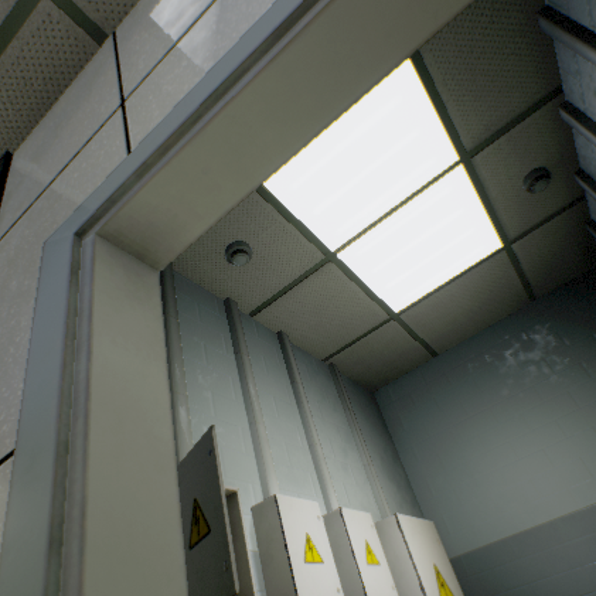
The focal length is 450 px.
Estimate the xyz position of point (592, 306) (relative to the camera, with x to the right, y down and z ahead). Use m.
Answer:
(2.50, 0.09, 3.90)

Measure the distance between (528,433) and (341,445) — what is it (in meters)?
1.63

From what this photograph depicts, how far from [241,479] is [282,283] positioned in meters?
1.43

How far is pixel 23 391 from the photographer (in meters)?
0.94

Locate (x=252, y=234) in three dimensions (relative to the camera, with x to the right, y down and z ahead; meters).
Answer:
(-0.28, -0.38, 2.83)

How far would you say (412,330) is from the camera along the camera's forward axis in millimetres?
4072

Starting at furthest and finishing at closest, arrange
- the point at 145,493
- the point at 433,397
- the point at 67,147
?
the point at 433,397, the point at 67,147, the point at 145,493

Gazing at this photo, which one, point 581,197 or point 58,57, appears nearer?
point 58,57

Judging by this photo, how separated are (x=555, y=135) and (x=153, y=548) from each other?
313 centimetres

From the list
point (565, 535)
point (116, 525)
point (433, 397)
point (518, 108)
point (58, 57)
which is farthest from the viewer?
point (433, 397)

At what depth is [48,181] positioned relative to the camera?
1606 millimetres

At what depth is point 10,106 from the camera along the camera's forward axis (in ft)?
6.61

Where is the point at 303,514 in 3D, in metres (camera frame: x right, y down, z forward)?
(0.03, 1.08, 2.15)

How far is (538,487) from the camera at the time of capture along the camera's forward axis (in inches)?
138

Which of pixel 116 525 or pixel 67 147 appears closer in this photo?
pixel 116 525

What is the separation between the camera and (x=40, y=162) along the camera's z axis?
179cm

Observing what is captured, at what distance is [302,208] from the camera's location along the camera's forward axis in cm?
279

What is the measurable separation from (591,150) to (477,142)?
27.0 inches

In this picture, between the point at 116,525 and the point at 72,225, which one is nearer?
the point at 116,525

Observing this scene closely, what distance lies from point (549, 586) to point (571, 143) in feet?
10.1

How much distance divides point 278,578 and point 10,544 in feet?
4.79

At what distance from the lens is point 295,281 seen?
3.24 metres

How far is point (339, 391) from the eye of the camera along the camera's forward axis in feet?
12.8
